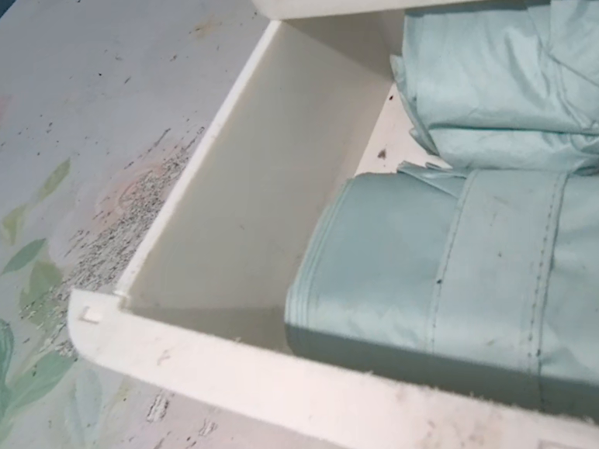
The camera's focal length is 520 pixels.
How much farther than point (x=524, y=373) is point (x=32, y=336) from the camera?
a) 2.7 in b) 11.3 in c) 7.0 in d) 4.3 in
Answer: c) 7.0 in
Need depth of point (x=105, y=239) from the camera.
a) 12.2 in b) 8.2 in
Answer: a) 12.2 in
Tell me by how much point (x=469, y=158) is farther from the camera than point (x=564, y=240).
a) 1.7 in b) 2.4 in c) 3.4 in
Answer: a) 1.7 in
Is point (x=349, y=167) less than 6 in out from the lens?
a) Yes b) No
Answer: b) No
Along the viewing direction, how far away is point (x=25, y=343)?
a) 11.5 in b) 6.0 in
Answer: a) 11.5 in
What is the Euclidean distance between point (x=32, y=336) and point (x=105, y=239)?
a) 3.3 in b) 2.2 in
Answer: b) 2.2 in
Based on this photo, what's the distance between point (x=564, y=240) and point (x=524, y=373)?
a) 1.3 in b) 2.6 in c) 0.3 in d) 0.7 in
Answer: a) 1.3 in
